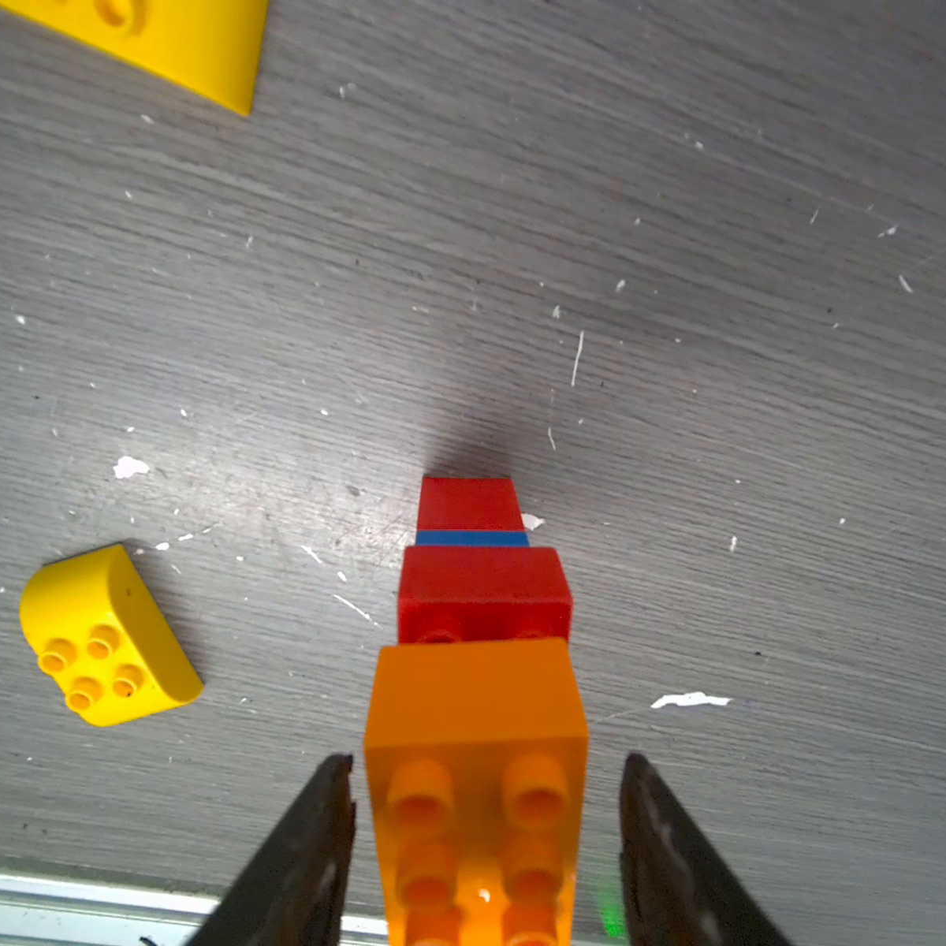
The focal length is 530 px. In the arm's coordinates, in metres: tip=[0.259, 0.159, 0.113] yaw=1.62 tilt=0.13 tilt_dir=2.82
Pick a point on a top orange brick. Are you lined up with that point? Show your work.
Top orange brick: pixel (477, 720)
Going straight down, the gripper lands at: (498, 780)
Error right in the image ≈ -0.004 m
Error up in the image ≈ 0.025 m
Image right, in the arm's axes = (cos(yaw), sin(yaw)) = (cos(1.62), sin(1.62)) = (-0.049, 0.999)
Image up, in the arm's axes = (-sin(yaw), cos(yaw)) = (-0.999, -0.049)
Move = error right · image right + error up · image up = -0.004 · (-0.049, 0.999) + 0.025 · (-0.999, -0.049) = (-0.025, -0.005) m
Target = tip + move = (0.259, 0.159) + (-0.025, -0.005) = (0.234, 0.154) m
Length of the move = √((-0.025)² + (-0.005)²) = 0.025 m
Lined up (within 0.02 m)? 0.025 ≥ 0.02, so no
